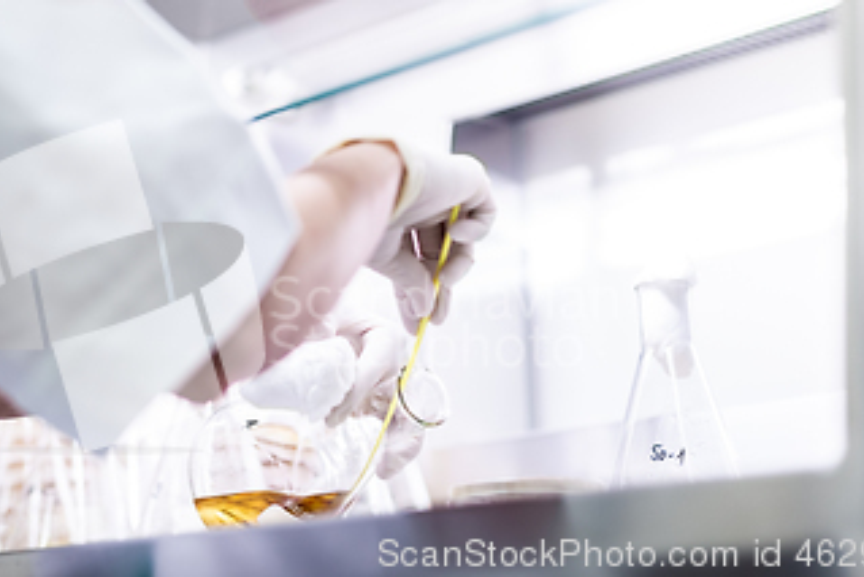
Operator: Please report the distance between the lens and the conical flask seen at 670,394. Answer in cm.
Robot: Maybe 95.6 centimetres.
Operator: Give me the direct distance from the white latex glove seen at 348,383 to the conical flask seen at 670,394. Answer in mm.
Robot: About 260 millimetres apart.
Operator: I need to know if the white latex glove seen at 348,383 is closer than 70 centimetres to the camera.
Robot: No.
